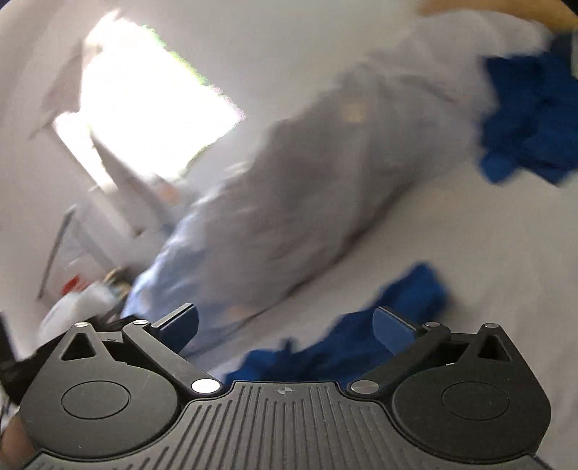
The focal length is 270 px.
how far away is pixel (337, 403) from the camera in this shot
Reply in plain English.
Answer:
In this image, the depth of pixel (337, 403) is roughly 5.2 cm.
What distance separates pixel (201, 248) from the camera? Reply in plain English.
Answer:
Pixel (201, 248) sits 66.1 cm from the camera.
quick check: pixel (108, 85) or pixel (153, 313) closer to cam? Reply in plain English.
Answer:
Measured from the camera, the closer of pixel (108, 85) and pixel (153, 313) is pixel (153, 313).
Work out which of pixel (293, 173) and pixel (440, 192) is closer to the camera. Reply in plain English.
Answer:
Of pixel (293, 173) and pixel (440, 192), the one in front from the camera's view is pixel (440, 192).
Let me check the distance from pixel (153, 313) to pixel (440, 192). Reply in plain English.
Answer:
The vector from pixel (153, 313) to pixel (440, 192) has a length of 79.9 cm.
How far off is pixel (337, 403) from pixel (372, 213)? Reply in plain English.
Answer:
Going straight from pixel (372, 213) to pixel (337, 403) covers 57.3 cm.
